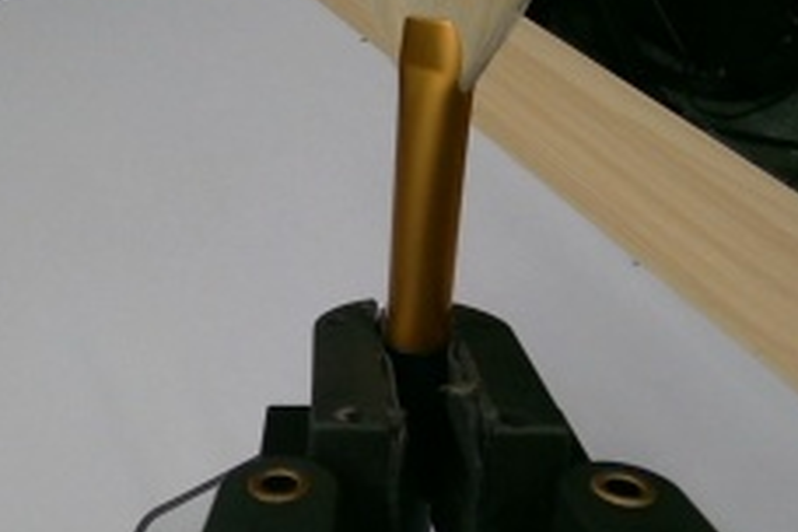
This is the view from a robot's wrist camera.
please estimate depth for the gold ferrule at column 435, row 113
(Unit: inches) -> approx. 3.2 inches
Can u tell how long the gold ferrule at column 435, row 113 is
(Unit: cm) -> approx. 3.8 centimetres
